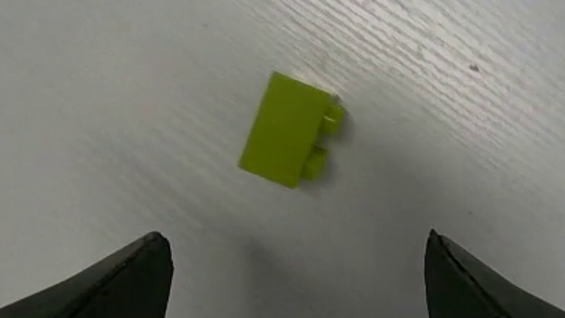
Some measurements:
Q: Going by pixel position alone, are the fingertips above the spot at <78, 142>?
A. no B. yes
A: A
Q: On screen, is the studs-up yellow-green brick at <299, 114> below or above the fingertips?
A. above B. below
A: A
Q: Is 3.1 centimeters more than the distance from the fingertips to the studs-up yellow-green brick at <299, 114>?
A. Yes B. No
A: B
